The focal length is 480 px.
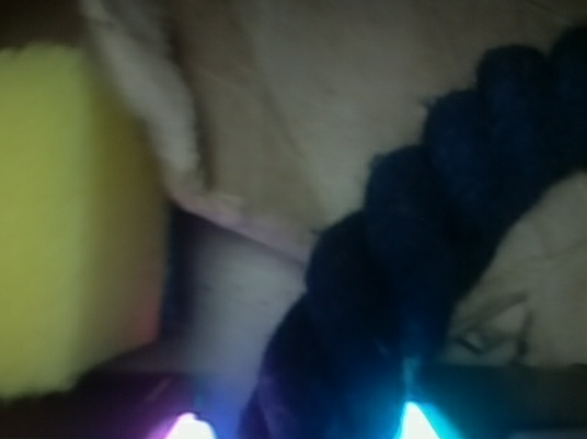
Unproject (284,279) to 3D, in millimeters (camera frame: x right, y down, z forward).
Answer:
(-1, 8, 63)

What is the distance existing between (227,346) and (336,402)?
0.64 inches

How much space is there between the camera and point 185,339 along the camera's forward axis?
0.063m

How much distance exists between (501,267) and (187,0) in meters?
0.057

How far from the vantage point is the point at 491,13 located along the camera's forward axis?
0.225 ft

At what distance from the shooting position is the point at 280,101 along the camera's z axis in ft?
0.208

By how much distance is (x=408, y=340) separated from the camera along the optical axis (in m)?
0.062

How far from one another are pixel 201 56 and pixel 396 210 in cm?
3.3

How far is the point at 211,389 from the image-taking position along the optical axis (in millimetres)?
63

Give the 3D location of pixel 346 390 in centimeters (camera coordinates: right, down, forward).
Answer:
(0.7, 2.2, 6.0)

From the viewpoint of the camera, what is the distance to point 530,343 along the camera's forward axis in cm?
6.5

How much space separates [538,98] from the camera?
0.216 feet

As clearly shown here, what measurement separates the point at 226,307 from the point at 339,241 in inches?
0.69

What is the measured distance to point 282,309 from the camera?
6.3 centimetres

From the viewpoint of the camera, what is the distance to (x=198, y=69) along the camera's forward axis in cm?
6.3

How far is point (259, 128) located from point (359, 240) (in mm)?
20

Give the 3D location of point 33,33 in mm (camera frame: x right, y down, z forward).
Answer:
(-37, -27, 66)
